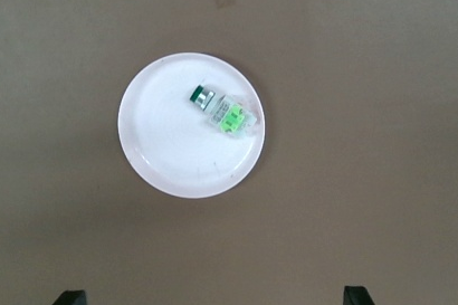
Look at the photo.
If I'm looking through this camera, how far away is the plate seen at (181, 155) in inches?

22.3 inches

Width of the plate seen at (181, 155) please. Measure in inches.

7.3 inches

